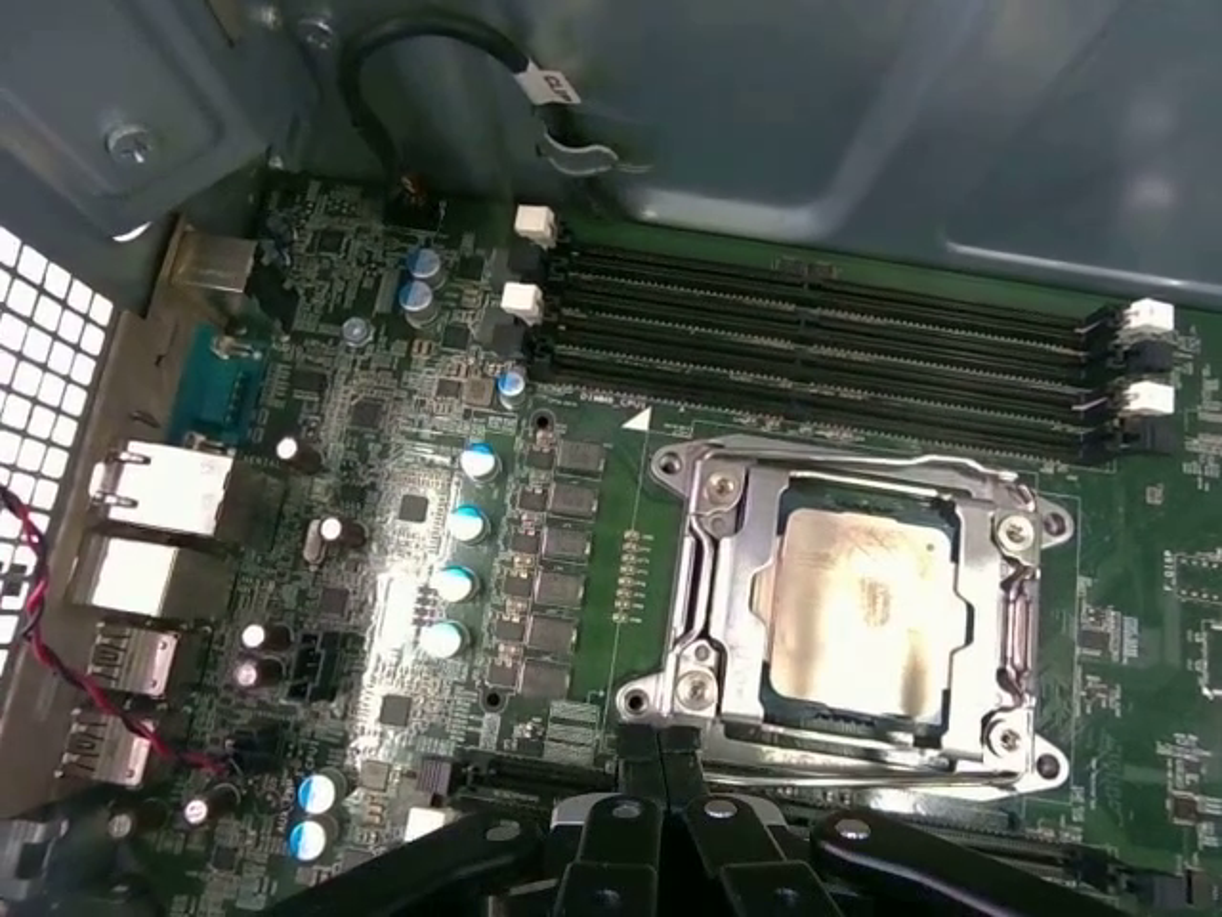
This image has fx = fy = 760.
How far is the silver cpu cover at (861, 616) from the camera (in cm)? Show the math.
Real size ≈ 8.3 cm
Edge pixels: (672, 606), (1036, 627)
Size in the image = √((1036 − 672)² + (627 − 606)²) = 365 px
Distance from the camera = focal length × real size ÷ size in the image = 760 × 8.3 ÷ 365 = 17.3 cm
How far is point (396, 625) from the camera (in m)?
0.174
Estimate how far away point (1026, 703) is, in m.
0.168
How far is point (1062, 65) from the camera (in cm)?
13.1
